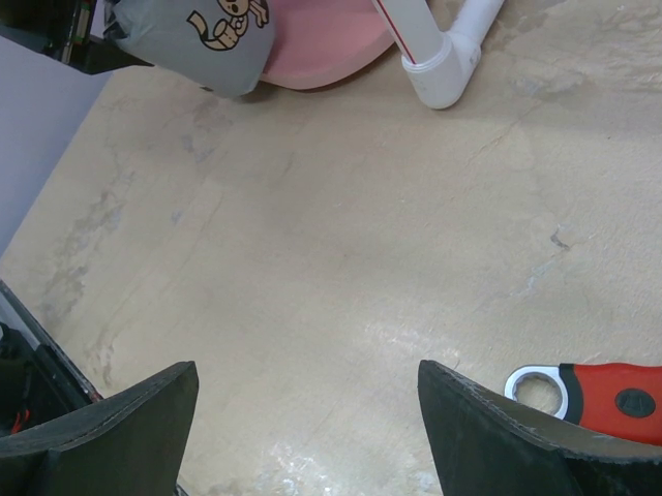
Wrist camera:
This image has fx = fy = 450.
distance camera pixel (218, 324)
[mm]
362 mm.
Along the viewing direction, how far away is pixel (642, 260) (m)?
Looks like 0.233 m.
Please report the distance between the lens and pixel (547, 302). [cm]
Estimated at 24.8 cm.
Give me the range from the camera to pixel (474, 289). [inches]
I'd say 10.6 in.
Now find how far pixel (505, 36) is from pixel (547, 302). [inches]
7.9 in or so.
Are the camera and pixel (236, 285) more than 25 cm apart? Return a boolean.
True
